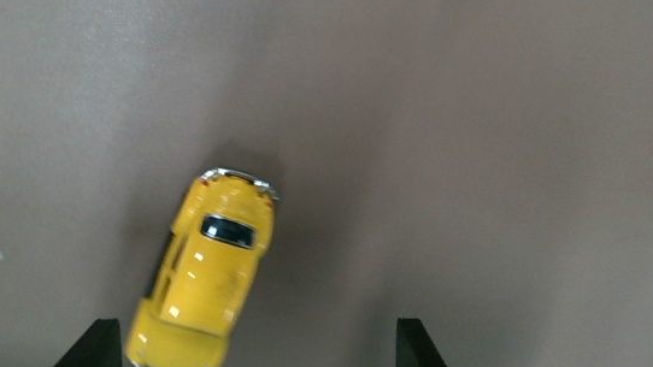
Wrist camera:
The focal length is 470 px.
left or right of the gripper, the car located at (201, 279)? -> Left for the car located at (201, 279).
